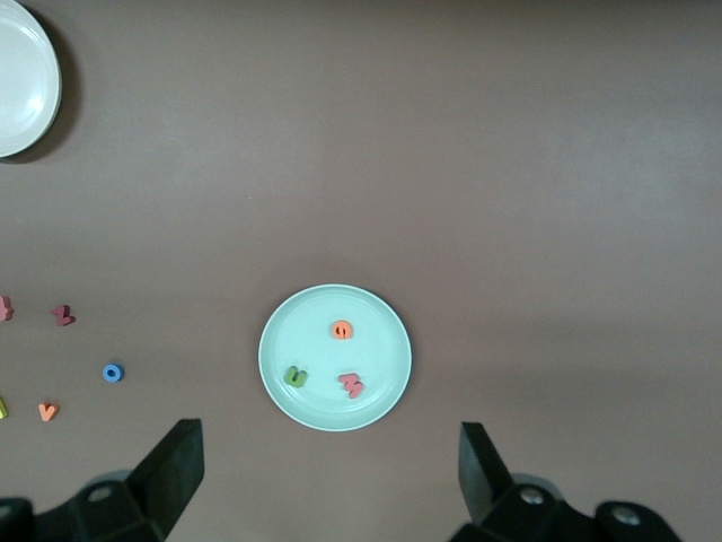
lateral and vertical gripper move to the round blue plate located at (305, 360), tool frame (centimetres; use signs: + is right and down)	[-6.4, 10.7]
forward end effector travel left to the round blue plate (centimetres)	41.5
